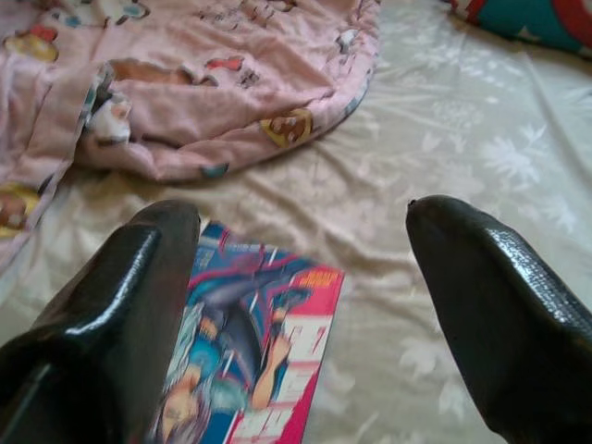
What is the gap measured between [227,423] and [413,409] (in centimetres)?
14.0

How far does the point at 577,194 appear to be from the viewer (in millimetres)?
471

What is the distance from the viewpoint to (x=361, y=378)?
0.952ft

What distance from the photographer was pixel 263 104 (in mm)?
447

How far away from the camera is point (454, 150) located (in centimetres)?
51.1

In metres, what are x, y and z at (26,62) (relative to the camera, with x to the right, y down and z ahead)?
(-0.285, -0.165, 0.387)

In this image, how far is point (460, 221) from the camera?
7.7 centimetres

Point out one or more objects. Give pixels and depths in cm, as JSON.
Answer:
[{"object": "comic book", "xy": [245, 355], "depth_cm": 28.5}]

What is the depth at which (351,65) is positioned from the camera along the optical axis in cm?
60.7

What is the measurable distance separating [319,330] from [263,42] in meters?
0.502

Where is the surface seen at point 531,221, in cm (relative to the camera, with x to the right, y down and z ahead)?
(28.0, 0.4, 43.1)

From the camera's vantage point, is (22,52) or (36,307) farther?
(22,52)

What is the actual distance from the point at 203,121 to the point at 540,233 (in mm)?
411

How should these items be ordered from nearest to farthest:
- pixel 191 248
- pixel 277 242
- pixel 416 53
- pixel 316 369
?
1. pixel 191 248
2. pixel 316 369
3. pixel 277 242
4. pixel 416 53

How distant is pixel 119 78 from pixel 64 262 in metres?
0.283

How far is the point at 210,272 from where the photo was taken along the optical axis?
1.063ft

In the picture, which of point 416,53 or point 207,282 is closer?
point 207,282

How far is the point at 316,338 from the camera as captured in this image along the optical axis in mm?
306
